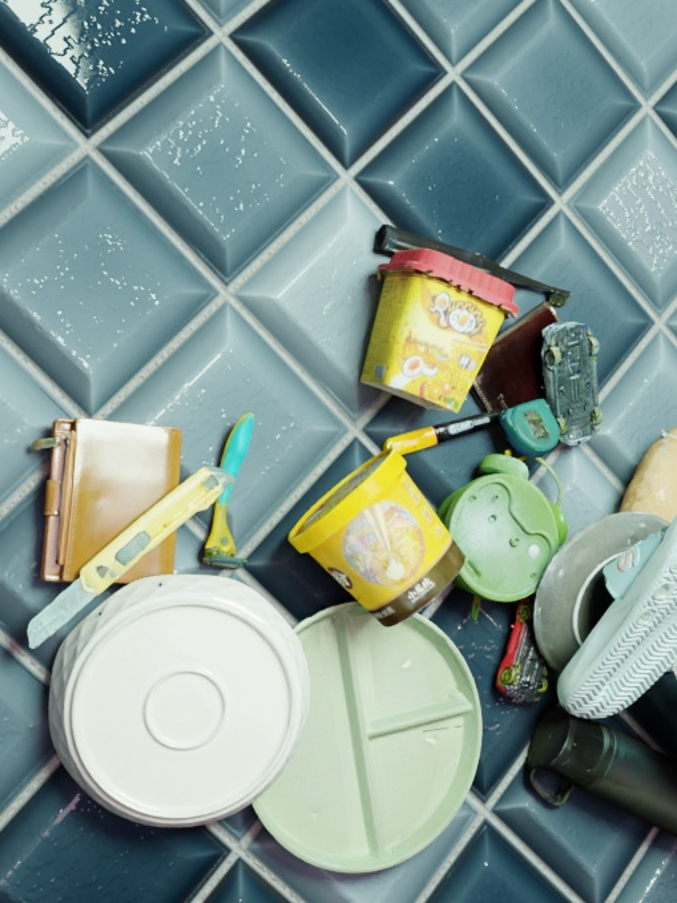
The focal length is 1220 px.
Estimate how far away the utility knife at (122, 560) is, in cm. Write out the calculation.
Edges: (26, 632), (223, 471)
Actual size across the view ≈ 20.2 cm
Size in the image = sqrt((223 - 26)^2 + (632 - 471)^2) = 254 px
Distance from the camera = focal length * actual size / size in the image = 1220 * 20.2 / 254 = 97.0 cm
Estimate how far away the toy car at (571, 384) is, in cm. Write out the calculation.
Edges: (568, 321), (574, 446)
Actual size across the view ≈ 12.2 cm
Size in the image = sqrt((574 - 568)^2 + (446 - 321)^2) = 125 px
Distance from the camera = focal length * actual size / size in the image = 1220 * 12.2 / 125 = 119.1 cm
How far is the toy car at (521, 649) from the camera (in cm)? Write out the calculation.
Edges: (532, 600), (501, 699)
Actual size across the view ≈ 9.8 cm
Size in the image = sqrt((532 - 501)^2 + (699 - 600)^2) = 104 px
Distance from the camera = focal length * actual size / size in the image = 1220 * 9.8 / 104 = 115.0 cm
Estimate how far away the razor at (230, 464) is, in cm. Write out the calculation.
Edges: (244, 413), (232, 568)
Actual size across the view ≈ 13.1 cm
Size in the image = sqrt((244 - 232)^2 + (568 - 413)^2) = 155 px
Distance from the camera = focal length * actual size / size in the image = 1220 * 13.1 / 155 = 103.1 cm
